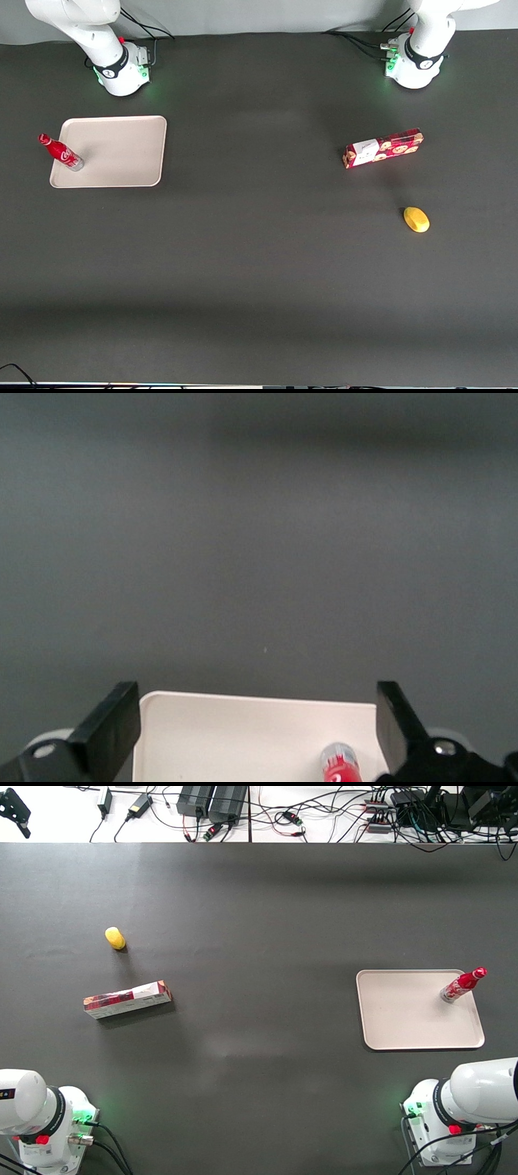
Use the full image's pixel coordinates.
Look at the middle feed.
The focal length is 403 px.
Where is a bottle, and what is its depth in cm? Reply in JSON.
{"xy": [342, 779], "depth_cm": 47.4}
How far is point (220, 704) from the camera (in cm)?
58.8
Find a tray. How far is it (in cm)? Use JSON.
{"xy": [244, 743], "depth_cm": 58.7}
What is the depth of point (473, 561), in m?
0.592
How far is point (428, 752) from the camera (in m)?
0.093
